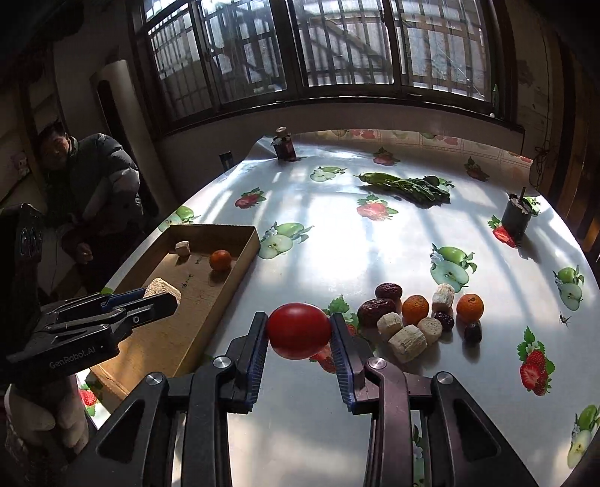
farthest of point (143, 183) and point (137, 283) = point (143, 183)
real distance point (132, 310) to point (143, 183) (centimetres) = 184
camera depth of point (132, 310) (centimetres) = 14
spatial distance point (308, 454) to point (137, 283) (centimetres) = 37
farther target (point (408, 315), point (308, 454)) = point (408, 315)
